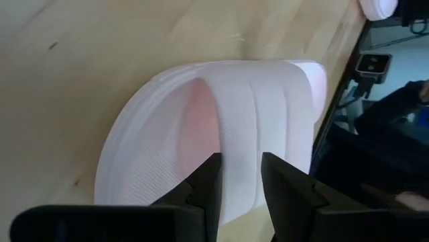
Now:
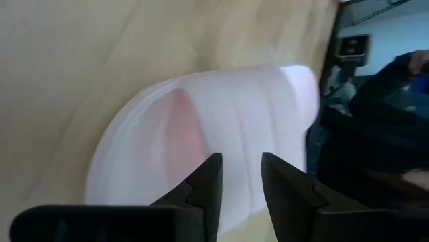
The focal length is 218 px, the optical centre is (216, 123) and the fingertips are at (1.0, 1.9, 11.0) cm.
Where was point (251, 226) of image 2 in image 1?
[251, 219]
